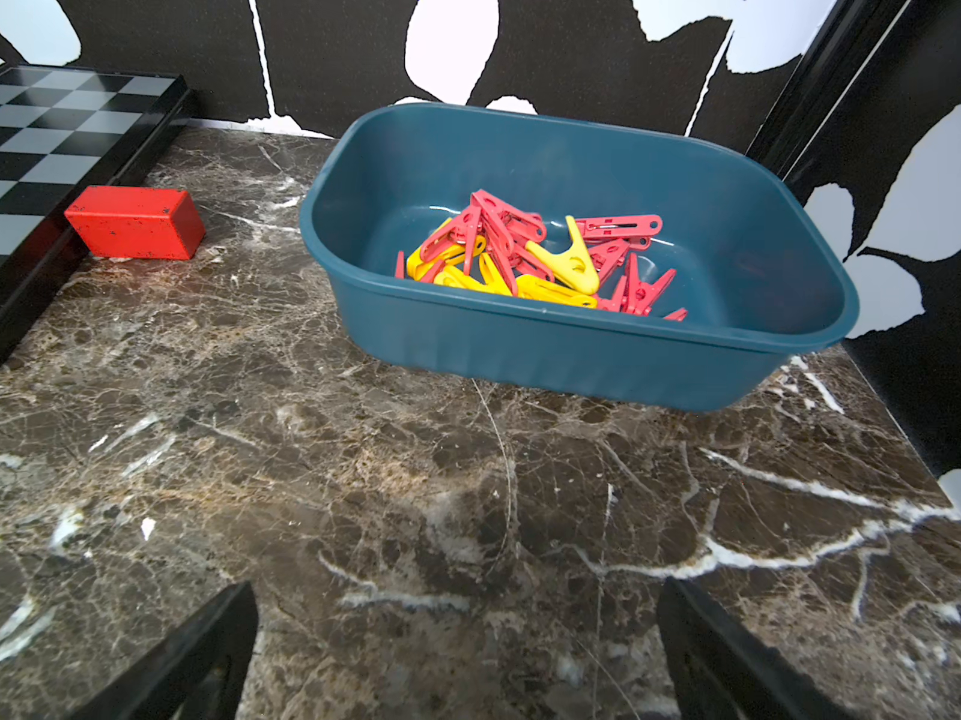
Of the two objects, the small red block seen at column 137, row 220 and the storage box seen at column 566, row 367, the one with the shorter real length is the small red block.
Vertical direction in the photo, the storage box seen at column 566, row 367 to the small red block seen at column 137, row 220: up.
Given the location of the clothespins seen at column 536, row 262, the move that brings the small red block seen at column 137, row 220 there in camera terms is 236 mm to the right, 17 mm down and 23 mm forward.
If the robot picked up the storage box seen at column 566, row 367, it would carry it to the small red block seen at column 137, row 220 by moving it to the left in the frame.
